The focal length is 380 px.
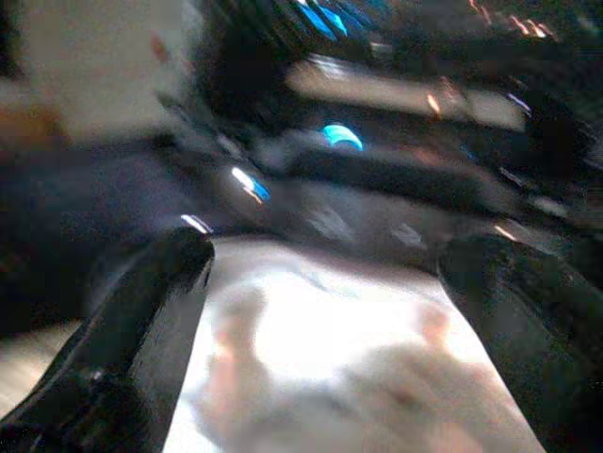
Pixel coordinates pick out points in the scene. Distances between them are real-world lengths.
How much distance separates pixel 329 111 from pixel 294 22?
0.097 meters

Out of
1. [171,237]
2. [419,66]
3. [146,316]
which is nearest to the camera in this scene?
[146,316]

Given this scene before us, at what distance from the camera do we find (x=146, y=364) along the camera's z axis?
0.064 meters

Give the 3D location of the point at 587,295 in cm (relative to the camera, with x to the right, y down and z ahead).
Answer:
(5.0, 1.3, 6.7)

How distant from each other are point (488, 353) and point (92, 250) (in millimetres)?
302

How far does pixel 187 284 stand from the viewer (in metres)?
0.082

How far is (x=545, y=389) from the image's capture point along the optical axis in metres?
0.070

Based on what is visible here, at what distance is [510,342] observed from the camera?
0.253ft

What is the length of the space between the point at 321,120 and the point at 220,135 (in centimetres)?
12.0

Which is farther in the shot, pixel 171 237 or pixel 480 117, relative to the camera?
pixel 480 117

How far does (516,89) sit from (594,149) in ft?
0.314

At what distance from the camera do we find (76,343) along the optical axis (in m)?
0.062

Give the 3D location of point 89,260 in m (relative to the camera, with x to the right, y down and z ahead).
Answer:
(-0.164, 0.031, 0.293)

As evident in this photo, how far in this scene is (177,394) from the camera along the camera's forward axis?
0.080 metres

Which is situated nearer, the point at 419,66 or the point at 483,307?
the point at 483,307

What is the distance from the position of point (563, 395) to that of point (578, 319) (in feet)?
0.046

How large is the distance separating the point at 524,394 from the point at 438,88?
348mm

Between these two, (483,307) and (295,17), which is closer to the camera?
(483,307)

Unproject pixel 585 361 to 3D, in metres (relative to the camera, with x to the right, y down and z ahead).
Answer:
(0.045, 0.022, 0.060)

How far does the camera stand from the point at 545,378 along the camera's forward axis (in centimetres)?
6.9

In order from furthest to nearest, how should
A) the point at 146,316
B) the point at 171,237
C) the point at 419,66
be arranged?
the point at 419,66 → the point at 171,237 → the point at 146,316

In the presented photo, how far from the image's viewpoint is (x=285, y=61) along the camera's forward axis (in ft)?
1.327

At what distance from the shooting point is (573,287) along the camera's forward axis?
0.068 m
